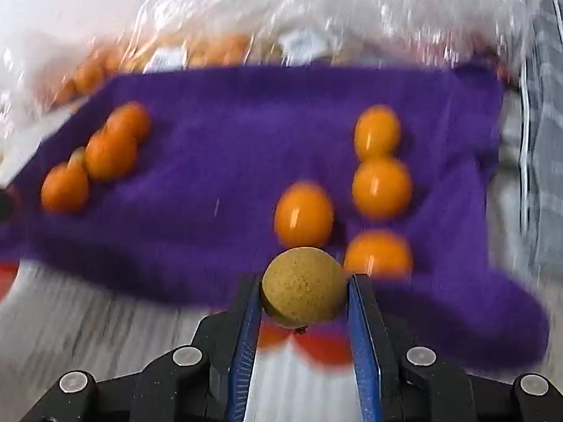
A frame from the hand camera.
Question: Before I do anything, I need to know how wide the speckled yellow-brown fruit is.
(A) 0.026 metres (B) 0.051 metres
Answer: A

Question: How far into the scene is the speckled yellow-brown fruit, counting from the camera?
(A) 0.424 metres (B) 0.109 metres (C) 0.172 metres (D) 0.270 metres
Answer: B

